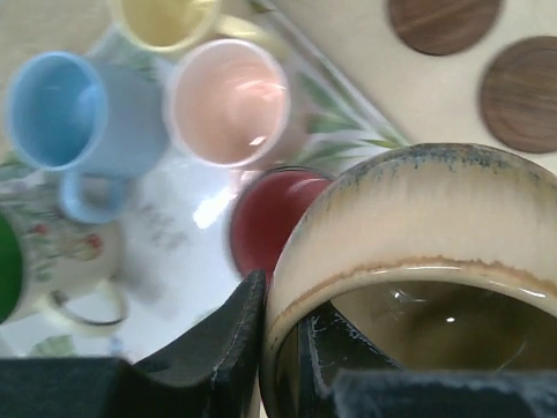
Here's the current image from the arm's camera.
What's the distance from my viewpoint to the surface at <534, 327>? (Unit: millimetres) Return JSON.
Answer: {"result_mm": 136}
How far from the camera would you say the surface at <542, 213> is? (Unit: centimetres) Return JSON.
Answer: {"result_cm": 9.1}
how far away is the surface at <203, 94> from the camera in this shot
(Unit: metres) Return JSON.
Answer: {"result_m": 0.350}
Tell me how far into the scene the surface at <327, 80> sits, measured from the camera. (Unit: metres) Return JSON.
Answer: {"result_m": 0.375}
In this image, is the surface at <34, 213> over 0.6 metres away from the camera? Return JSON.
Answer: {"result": false}
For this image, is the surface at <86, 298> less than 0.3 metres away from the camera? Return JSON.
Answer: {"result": false}
